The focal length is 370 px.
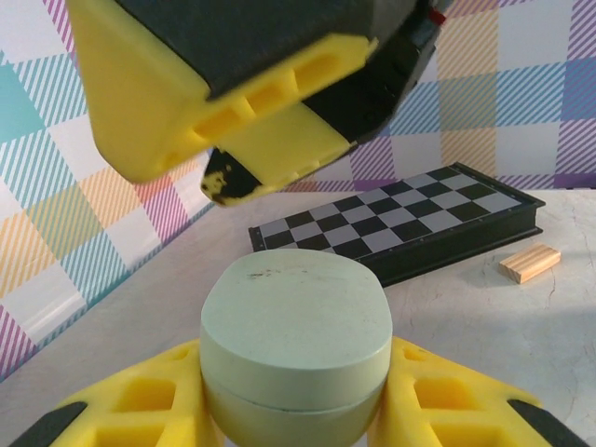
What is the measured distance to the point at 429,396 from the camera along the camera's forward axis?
0.070 metres

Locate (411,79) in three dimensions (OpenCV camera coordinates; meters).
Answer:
(0.038, -0.047, 0.117)

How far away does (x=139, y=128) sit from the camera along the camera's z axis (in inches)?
2.79

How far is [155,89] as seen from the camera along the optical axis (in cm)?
6.2

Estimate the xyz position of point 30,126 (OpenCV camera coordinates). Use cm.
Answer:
(-37.0, -13.9, 51.1)

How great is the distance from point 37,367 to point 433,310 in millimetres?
493

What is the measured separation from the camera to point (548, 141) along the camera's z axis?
57.8 cm

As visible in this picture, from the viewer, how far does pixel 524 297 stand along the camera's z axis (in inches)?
14.74

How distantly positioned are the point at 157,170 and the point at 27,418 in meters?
0.464

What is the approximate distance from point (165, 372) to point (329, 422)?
0.106 ft

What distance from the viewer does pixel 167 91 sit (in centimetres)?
6.1

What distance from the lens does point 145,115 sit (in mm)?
68

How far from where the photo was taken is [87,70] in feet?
0.231

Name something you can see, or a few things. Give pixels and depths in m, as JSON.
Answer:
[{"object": "mint-green case", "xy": [296, 326], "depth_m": 0.072}]

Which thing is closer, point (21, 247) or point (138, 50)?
point (138, 50)

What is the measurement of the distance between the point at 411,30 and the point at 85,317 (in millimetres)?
586

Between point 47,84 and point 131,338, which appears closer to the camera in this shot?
point 131,338

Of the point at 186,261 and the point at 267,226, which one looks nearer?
the point at 267,226
